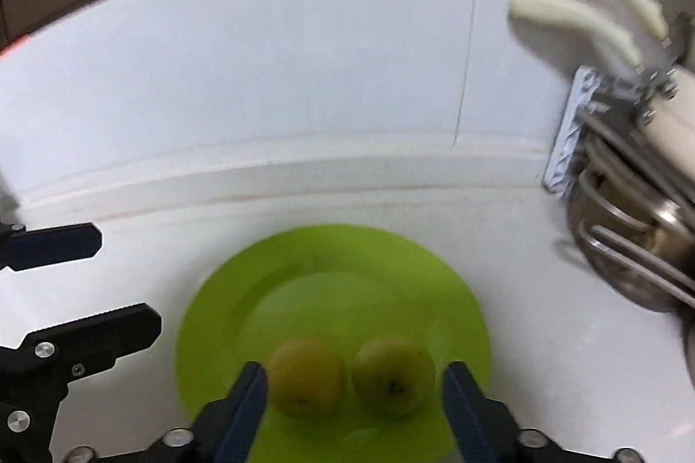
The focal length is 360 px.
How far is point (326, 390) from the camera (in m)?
0.19
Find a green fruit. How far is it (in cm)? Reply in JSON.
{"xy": [393, 373], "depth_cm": 18.9}
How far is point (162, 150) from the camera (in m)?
0.33
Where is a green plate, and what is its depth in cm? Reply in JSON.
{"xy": [344, 287], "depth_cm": 28.7}
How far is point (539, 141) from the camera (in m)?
0.37
